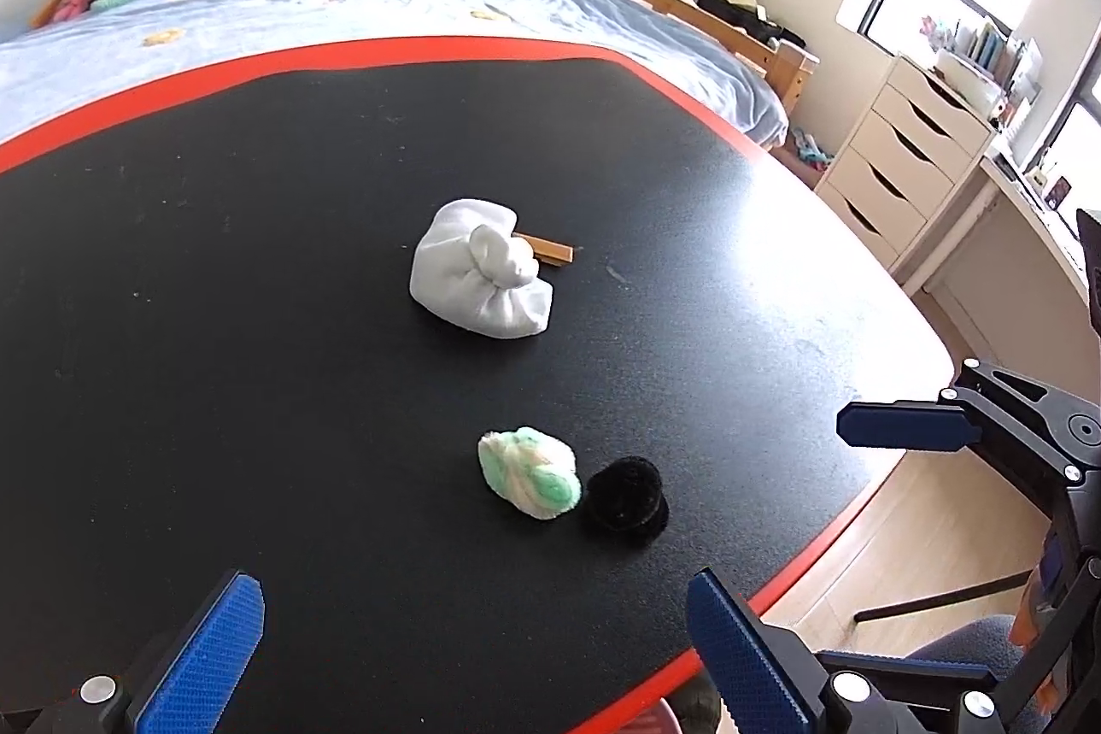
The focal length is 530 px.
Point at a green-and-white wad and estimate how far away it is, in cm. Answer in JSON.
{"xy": [530, 472], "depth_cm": 16.9}
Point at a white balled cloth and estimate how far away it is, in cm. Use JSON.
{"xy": [482, 270], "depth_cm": 18.9}
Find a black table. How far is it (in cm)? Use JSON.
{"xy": [213, 283], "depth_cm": 20.9}
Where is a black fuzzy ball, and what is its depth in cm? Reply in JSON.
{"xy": [627, 496], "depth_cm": 17.1}
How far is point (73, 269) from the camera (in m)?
0.201
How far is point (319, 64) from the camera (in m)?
0.342
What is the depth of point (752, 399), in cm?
22.8
